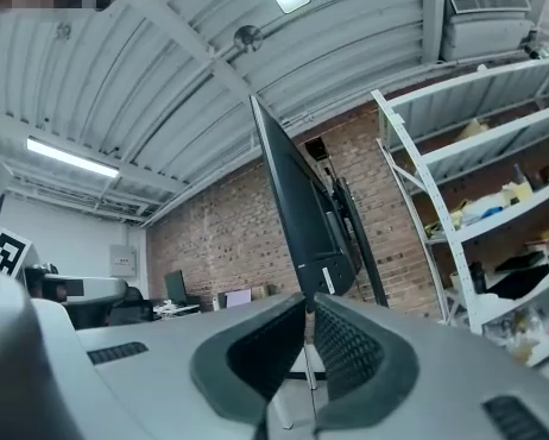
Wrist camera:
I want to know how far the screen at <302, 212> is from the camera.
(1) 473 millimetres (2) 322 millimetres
1
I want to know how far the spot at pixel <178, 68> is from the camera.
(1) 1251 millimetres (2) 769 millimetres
1
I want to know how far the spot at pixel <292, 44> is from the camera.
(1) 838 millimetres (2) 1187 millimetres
2
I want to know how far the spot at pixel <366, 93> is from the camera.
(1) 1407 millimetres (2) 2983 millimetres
1
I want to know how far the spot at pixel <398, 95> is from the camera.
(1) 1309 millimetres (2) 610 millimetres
1
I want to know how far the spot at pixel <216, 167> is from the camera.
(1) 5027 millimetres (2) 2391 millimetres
2
